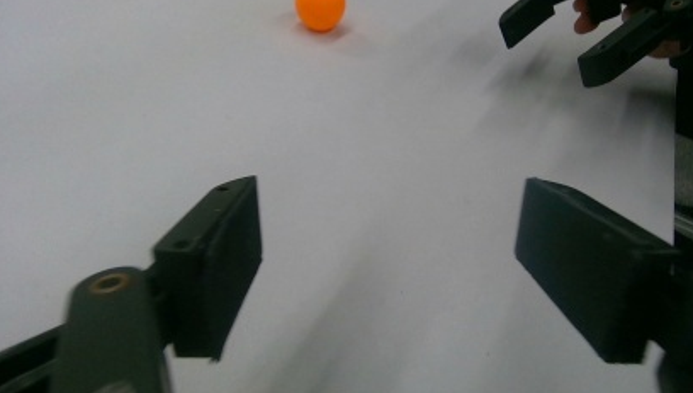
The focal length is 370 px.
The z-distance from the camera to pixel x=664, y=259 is 6.4 cm.
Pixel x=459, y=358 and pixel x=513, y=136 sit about 15.4 cm from each other.
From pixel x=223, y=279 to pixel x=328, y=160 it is 14.0 cm.
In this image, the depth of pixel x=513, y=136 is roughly 24.1 cm.
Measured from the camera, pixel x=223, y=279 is 7.7 cm away.
